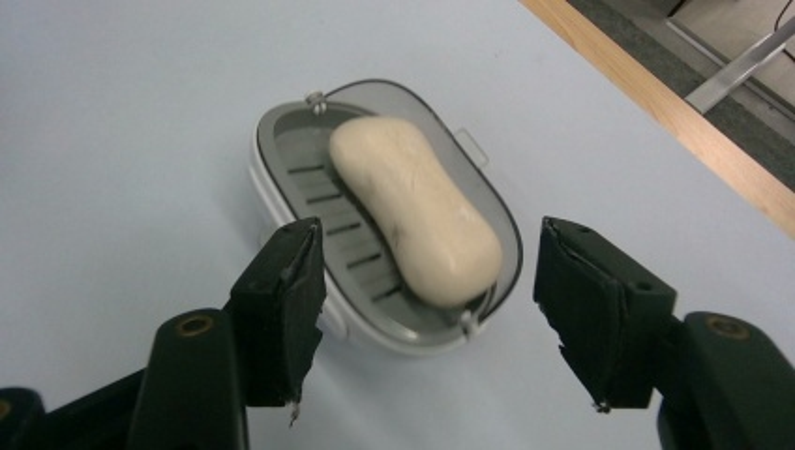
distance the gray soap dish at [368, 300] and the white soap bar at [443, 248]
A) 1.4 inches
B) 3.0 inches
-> A
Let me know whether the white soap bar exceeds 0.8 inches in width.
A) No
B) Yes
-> B
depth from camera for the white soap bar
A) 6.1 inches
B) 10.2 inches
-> A
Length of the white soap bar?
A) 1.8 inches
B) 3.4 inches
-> B
